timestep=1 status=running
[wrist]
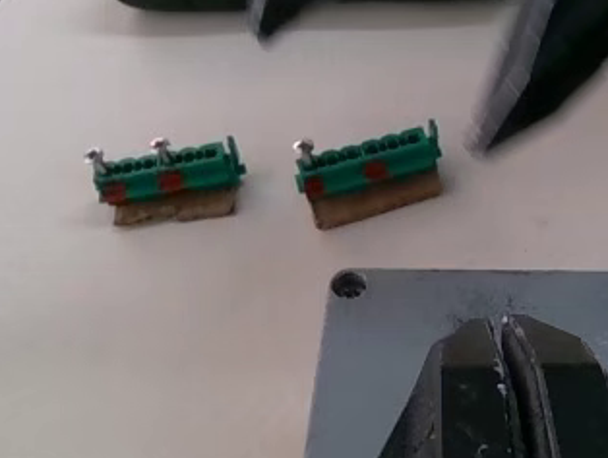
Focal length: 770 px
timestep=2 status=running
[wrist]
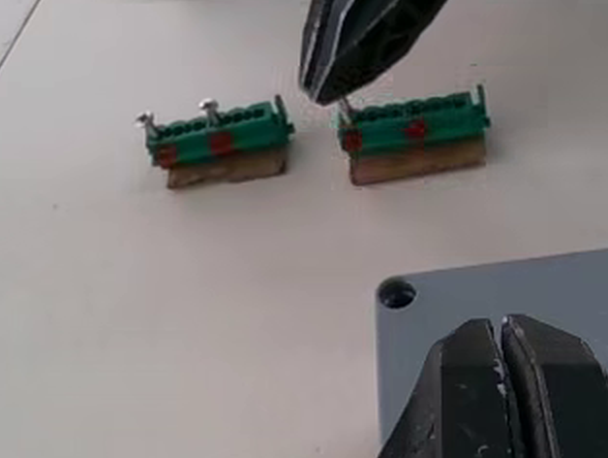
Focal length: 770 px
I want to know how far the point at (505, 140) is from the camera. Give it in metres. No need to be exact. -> around 0.25 m
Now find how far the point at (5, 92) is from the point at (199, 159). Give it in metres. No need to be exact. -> around 0.11 m
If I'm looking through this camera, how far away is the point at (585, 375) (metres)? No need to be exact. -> around 0.07 m
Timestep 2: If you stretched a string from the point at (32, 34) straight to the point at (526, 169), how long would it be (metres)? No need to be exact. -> around 0.23 m
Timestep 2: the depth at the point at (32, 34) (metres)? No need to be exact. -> around 0.35 m
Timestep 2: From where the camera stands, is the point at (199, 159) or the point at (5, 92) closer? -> the point at (199, 159)
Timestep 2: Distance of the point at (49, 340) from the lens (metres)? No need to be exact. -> around 0.25 m
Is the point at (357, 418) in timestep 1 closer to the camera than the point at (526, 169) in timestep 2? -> yes
